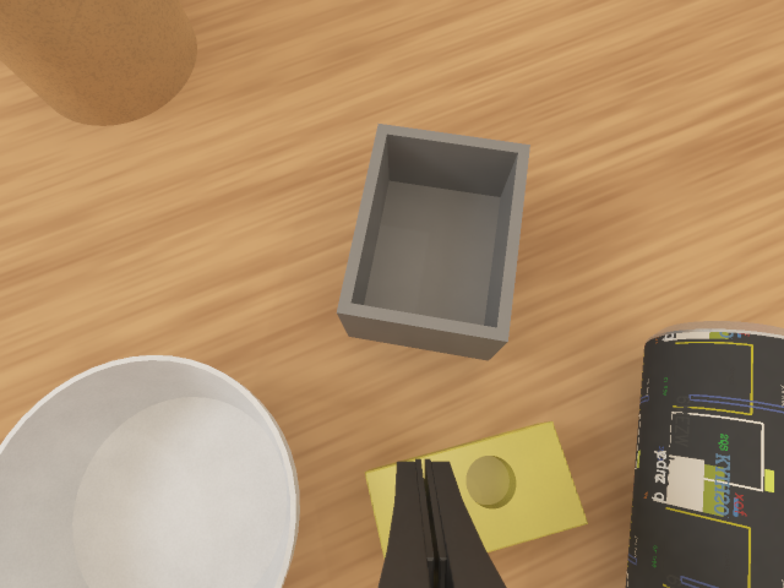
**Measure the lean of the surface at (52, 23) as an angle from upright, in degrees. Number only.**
0

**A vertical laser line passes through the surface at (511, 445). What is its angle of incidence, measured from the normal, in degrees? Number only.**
0

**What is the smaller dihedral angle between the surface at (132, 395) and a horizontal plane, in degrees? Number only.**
70

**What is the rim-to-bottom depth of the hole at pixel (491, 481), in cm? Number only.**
1.1

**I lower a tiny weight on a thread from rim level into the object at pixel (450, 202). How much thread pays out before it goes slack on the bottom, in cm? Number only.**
3.5

